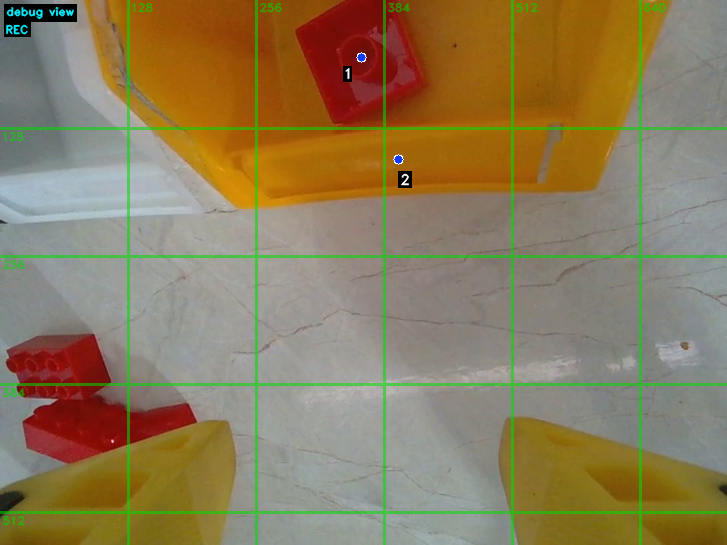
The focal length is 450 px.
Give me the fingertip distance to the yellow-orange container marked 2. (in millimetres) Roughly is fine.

79mm

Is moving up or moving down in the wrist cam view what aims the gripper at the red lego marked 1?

Up

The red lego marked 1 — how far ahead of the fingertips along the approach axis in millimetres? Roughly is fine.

91mm

